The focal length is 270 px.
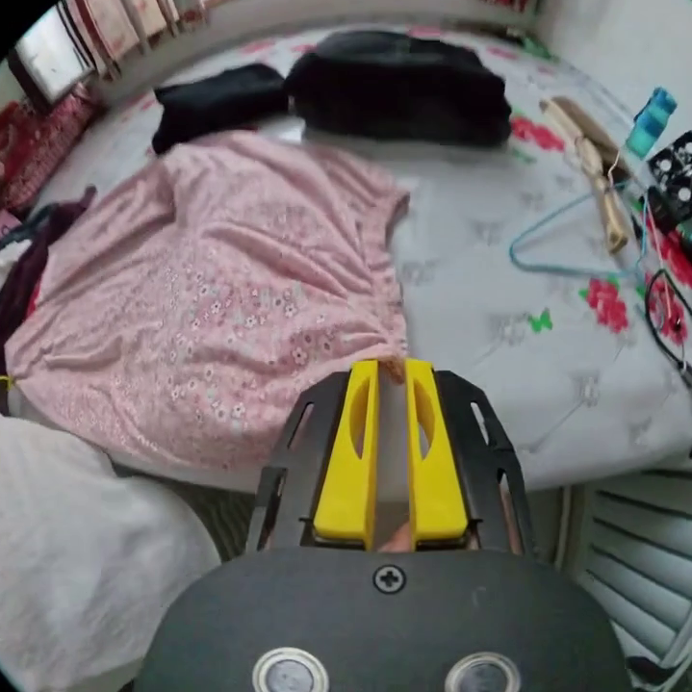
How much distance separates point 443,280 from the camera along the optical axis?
0.331m

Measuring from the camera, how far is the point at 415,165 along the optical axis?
1.334 ft

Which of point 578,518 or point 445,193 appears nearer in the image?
point 445,193

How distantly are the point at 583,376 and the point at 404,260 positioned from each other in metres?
0.290

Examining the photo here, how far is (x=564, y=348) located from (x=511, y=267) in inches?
5.31

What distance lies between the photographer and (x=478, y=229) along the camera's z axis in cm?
35.1

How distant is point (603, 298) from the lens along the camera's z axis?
11.56 inches

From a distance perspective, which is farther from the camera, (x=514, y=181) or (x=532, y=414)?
(x=514, y=181)

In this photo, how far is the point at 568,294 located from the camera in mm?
303

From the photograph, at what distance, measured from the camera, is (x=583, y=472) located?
0.244 metres

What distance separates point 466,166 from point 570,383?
0.401 m

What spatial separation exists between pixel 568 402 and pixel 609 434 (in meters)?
0.095

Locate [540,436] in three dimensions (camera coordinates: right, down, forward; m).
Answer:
(0.232, 0.106, 0.258)

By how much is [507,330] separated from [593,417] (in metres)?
0.172

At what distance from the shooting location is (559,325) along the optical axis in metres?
0.292

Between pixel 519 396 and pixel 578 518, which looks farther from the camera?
pixel 578 518

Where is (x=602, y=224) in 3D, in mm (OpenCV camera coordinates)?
(467, -246, 333)

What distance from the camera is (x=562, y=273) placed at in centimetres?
31.4

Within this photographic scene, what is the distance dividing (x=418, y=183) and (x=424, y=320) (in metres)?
0.248

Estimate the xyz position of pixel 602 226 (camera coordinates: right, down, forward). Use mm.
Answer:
(464, -241, 332)

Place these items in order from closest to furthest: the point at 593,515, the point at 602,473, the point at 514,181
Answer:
the point at 602,473
the point at 514,181
the point at 593,515

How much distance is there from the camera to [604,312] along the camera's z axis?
0.943 feet

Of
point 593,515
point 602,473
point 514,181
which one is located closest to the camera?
point 602,473
